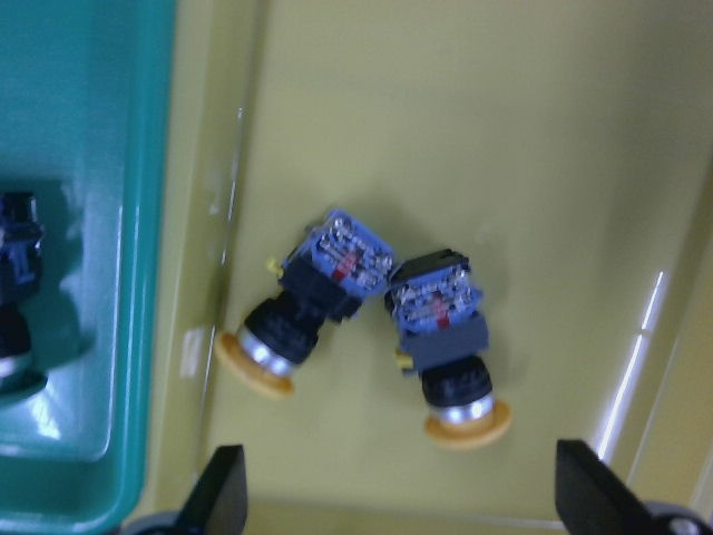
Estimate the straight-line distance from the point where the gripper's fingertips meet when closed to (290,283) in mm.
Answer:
71

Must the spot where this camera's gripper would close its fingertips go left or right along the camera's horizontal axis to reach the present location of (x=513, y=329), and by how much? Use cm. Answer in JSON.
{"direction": "right", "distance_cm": 5.9}

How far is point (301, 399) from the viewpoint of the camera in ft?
0.769

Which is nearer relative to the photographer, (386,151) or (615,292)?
(386,151)

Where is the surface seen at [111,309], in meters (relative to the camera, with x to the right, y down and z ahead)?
(-0.100, 0.017, 0.210)

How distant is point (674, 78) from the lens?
217 millimetres

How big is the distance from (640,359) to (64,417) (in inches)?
10.29

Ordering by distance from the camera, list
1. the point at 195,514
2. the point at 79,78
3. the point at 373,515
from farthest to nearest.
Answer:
the point at 373,515, the point at 79,78, the point at 195,514

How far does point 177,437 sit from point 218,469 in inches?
3.89

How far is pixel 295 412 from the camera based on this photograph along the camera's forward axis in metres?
0.236

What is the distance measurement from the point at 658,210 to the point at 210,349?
20.7 cm

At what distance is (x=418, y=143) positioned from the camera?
0.698 ft

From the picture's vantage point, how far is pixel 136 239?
7.05 inches

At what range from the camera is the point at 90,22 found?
7.34 inches

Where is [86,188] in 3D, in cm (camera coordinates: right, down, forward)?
(-10.5, -3.0, 19.9)

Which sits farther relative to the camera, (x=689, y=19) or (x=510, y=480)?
(x=510, y=480)

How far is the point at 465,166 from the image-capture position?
217mm

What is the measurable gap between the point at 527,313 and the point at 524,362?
0.024 m

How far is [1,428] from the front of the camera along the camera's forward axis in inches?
8.58

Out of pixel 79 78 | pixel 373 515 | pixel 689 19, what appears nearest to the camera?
pixel 79 78

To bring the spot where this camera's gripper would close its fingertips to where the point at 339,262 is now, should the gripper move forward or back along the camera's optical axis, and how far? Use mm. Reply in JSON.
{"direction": "forward", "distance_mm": 32}

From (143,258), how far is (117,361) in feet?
0.141

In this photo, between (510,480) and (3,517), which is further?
(510,480)

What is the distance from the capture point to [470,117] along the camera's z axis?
212 millimetres

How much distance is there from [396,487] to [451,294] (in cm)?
11.0

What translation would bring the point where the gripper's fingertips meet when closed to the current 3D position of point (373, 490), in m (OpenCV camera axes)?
(-0.005, 0.050, 0.090)

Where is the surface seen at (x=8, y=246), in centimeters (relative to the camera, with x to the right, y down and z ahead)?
(-12.3, -0.7, 18.0)
